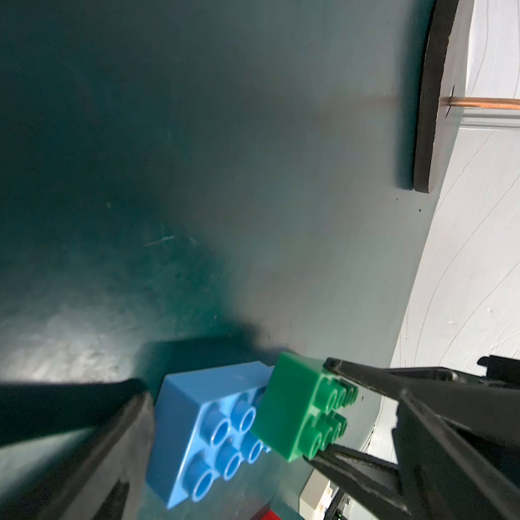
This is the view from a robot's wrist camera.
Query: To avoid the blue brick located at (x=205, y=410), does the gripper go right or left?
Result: right
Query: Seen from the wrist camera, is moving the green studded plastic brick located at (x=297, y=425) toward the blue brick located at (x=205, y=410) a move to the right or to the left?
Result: left
